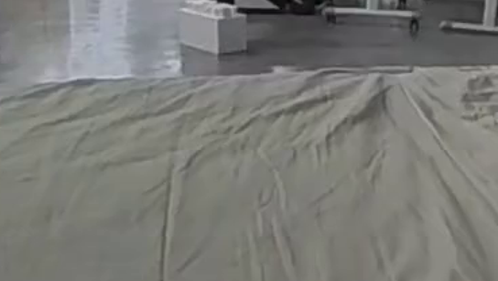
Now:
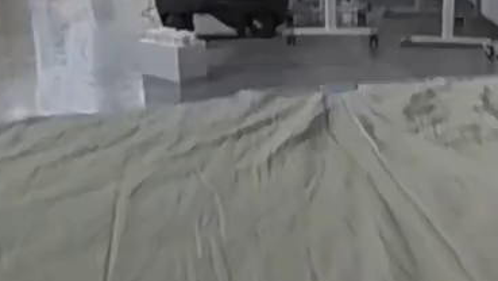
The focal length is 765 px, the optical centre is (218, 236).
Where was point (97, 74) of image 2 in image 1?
[130, 42]
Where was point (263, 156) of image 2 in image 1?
[321, 134]
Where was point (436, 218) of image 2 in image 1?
out of view
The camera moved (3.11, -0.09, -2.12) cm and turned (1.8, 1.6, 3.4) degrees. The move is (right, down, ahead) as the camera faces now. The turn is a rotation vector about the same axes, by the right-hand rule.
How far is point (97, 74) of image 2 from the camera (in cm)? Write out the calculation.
Match in image 1: (130, 42)
Lens distortion: small
With the camera's turn undone = (130, 42) rotated by (-1.8, -1.6, -3.4) degrees = (98, 73)
Shift in x = 98 − 97 = 1 px, too small to triangulate
Depth by eye ≈ 365.9 cm
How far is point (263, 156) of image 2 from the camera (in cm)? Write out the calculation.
Match in image 1: (321, 134)
Lens distortion: small
With the camera's turn undone = (321, 134) rotated by (-1.8, -1.6, -3.4) degrees = (294, 153)
Shift in x = 294 − 263 = 31 px
Pixels from centre = 294 − 218 = 76 px
Depth = (focal length × move right − pixels from centre × move ahead) ÷ shift = (765 × 3.11 − 76 × (-2.12)) ÷ 31 = (2379.15 − (-161.12)) ÷ 31 = 2540.27 ÷ 31 = 81.9 cm
